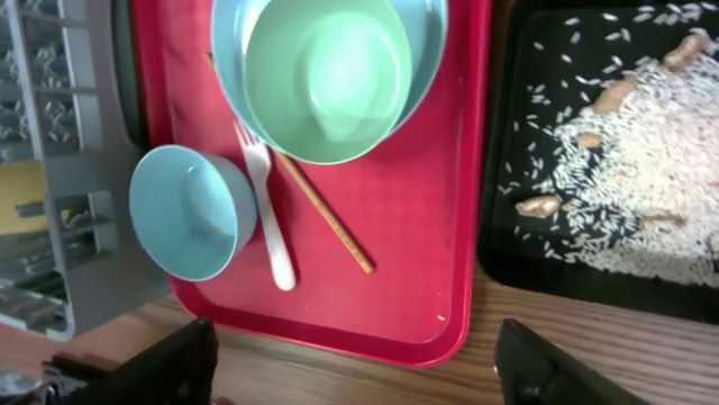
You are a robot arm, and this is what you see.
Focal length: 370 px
Distance of pixel [716, 257] from camera < 60 cm? Return a boolean. -> True
Distance of pixel [584, 248] from the lens in cm? Number only. -> 25.3
Tell me which of pixel [148, 367] and pixel [466, 268] sits nearer to the lens. -> pixel [148, 367]
Find the distance between pixel [519, 306] and the camera. [cm] Number only. -> 28.0
Length of the straight line joining pixel [519, 306] and pixel [554, 209] in cm? Number only. -> 8.1
Tell me how far into the scene pixel [554, 209] sits, measured from the camera. [cm] Number only. -> 25.2
Guess how far pixel [689, 296] is from the lens. [cm] Number only. -> 23.1
